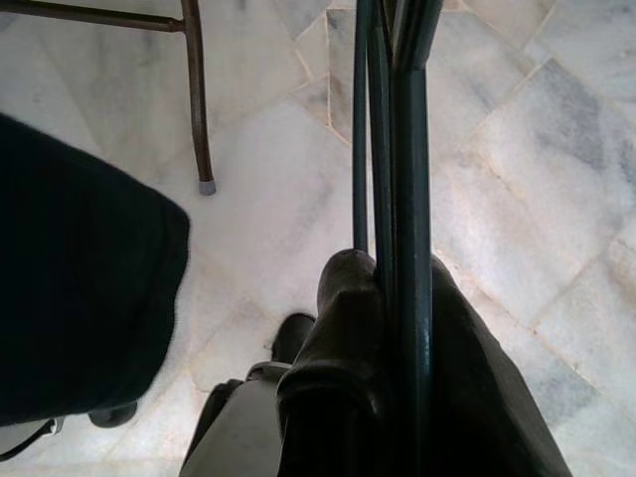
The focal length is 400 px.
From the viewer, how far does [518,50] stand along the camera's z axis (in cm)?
65.8

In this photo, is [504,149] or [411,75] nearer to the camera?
[411,75]

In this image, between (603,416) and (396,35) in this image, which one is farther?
(603,416)

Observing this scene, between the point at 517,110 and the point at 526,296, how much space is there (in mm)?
298

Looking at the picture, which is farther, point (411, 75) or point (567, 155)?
point (567, 155)

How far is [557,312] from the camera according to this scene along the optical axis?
2.014ft

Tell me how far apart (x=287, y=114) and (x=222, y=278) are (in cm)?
28.0

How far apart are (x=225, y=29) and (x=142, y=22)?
17.4 cm

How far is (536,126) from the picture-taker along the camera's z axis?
2.113 ft

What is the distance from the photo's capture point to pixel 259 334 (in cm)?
60.9

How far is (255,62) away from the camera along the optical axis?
2.132ft

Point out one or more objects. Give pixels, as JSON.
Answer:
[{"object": "thin dark metal hanger", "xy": [397, 149]}]

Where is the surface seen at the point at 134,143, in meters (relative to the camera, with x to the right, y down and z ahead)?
(-0.296, -0.146, 0.641)

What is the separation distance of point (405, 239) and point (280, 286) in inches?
22.30

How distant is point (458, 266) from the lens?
2.038 ft

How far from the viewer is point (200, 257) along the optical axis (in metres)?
0.62

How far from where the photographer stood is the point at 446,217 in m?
0.63

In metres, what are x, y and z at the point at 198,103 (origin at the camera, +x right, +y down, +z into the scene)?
(-0.163, -0.177, 0.540)
